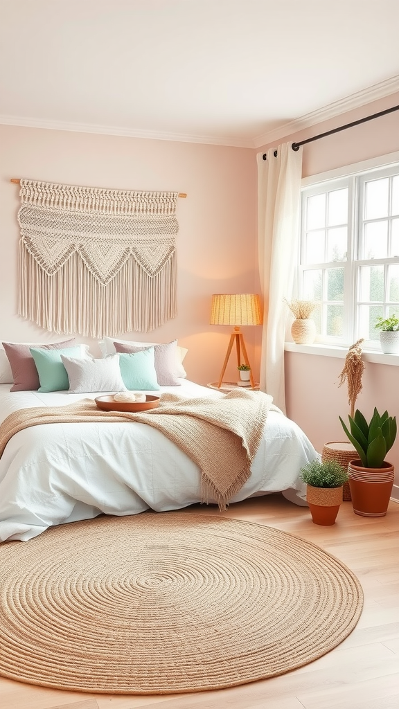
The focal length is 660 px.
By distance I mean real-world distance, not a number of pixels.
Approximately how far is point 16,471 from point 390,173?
9.59 ft

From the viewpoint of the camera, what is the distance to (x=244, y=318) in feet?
17.2

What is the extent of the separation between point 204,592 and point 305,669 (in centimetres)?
63

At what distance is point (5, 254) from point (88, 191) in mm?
813

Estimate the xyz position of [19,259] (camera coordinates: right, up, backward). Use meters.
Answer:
(-1.38, 0.72, -5.03)

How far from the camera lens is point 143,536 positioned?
10.7 ft

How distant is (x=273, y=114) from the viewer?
4.86m

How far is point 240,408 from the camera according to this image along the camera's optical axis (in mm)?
3807

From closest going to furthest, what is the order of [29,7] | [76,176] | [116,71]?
[29,7]
[116,71]
[76,176]

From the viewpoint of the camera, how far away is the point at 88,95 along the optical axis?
4418 mm

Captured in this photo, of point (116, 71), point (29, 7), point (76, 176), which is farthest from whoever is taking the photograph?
point (76, 176)

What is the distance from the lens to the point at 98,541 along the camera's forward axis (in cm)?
318

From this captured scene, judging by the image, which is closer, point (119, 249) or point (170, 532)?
point (170, 532)

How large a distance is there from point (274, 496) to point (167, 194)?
2.70 meters

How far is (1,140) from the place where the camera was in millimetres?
4934

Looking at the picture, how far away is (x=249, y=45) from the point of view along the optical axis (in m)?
3.52

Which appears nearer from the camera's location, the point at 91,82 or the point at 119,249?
the point at 91,82

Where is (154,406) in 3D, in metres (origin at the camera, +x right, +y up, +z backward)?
(-0.27, -0.31, -3.93)

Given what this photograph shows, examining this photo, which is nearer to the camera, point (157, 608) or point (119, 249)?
point (157, 608)

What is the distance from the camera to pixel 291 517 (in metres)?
3.64

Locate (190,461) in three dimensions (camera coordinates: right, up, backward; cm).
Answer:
(-5, -58, -354)

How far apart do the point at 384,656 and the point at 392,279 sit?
2.63 metres

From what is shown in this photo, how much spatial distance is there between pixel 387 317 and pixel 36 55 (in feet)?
8.76
